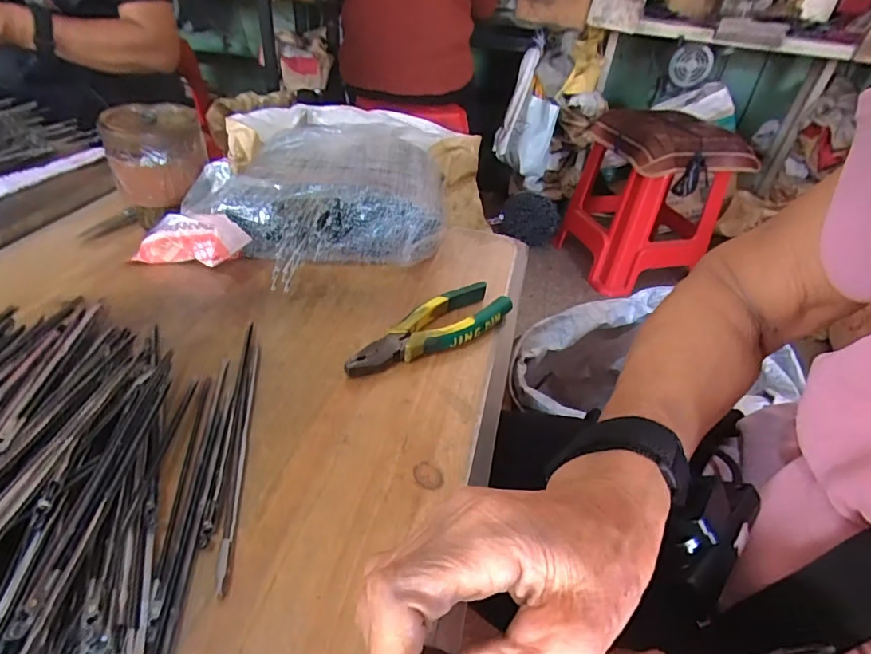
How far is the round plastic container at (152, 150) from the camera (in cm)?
48.2
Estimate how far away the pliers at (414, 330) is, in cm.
40.0
